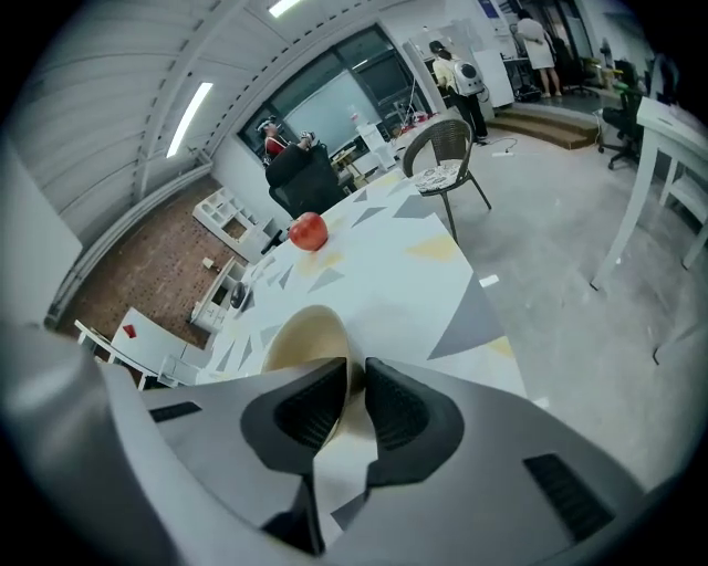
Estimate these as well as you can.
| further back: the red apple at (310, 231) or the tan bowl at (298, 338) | red apple |
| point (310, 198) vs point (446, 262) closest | point (446, 262) |
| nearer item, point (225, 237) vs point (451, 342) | point (451, 342) |
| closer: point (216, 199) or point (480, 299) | point (480, 299) |
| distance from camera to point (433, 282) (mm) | 146 |
